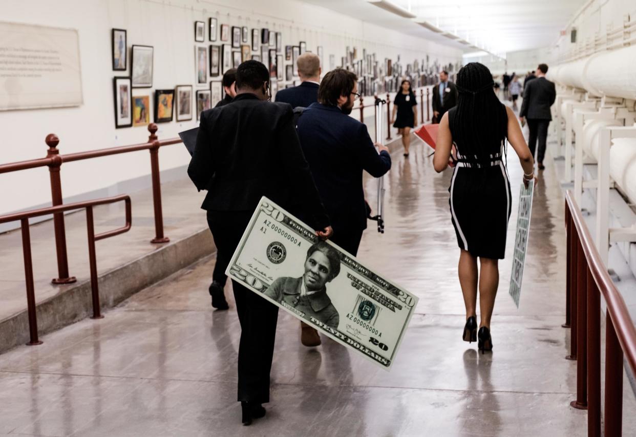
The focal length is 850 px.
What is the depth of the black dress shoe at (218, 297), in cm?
580.5
